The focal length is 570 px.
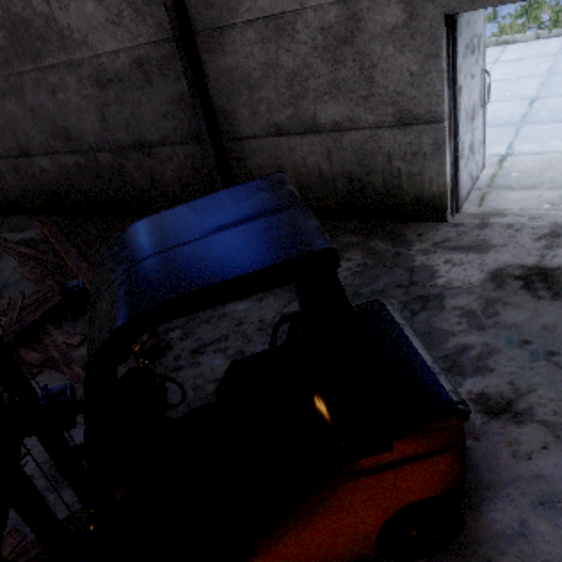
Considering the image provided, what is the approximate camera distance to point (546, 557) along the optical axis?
11.8ft

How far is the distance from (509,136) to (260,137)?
377 cm

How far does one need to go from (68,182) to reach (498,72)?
7.92m

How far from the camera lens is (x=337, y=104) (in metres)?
7.02

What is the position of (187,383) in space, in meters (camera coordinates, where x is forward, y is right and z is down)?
(5.67, -0.98, 1.06)

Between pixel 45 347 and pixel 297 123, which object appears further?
pixel 297 123

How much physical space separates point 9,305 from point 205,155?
11.8 ft

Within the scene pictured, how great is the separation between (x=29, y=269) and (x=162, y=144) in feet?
9.48

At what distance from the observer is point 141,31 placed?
7583 mm

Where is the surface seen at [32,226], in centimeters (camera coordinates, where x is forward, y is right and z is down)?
(1043, -473, -101)

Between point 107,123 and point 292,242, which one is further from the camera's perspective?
point 107,123

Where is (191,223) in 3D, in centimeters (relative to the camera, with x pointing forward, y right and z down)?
(310, -50, -30)

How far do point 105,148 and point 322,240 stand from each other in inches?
288

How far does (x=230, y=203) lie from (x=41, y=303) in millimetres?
5066

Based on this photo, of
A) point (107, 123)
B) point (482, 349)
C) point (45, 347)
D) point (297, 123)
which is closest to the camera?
point (482, 349)

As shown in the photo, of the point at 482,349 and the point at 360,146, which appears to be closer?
the point at 482,349

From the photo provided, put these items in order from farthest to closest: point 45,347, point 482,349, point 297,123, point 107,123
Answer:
1. point 107,123
2. point 297,123
3. point 45,347
4. point 482,349

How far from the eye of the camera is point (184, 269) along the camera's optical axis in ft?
8.83

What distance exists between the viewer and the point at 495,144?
8.95 m

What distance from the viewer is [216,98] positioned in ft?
25.1

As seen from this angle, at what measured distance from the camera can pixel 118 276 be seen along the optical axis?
2.91 metres

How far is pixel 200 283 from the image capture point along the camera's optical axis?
2544mm

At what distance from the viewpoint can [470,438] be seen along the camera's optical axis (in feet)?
14.7
